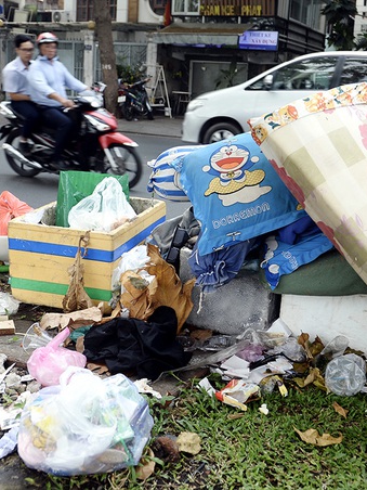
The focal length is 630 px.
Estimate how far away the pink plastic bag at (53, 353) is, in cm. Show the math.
Endpoints: (35, 380), (79, 352)
Real size ~ 24.5 cm
Apparent size = sqrt((79 - 35)**2 + (380 - 352)**2) = 52 px
Depth = focal length * real size / apparent size = 630 * 24.5 / 52 = 296.8 cm
